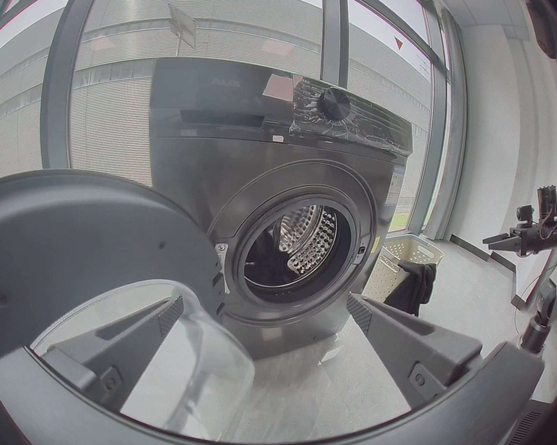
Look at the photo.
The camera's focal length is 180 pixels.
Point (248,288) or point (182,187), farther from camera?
My answer is point (248,288).
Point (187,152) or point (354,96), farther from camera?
My answer is point (354,96).
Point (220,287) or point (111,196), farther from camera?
My answer is point (220,287).
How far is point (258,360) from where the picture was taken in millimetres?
I'd say 554 mm.
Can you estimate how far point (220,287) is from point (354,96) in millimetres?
Close to 434 mm.
